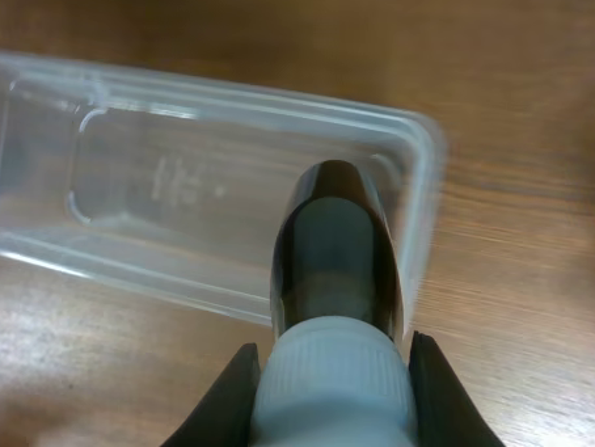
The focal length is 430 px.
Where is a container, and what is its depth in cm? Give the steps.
Location: (139, 164)
Edges: (172, 300), (205, 81)
Span in pixels = √((205 − 172)² + (300 − 81)²) = 221 px
True span ≈ 18.9 cm
Distance from the camera = focal length × true span / span in pixels = 430 × 18.9 / 221 = 36.8 cm
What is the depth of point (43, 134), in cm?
38.7
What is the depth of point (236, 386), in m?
0.072
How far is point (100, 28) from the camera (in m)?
0.375
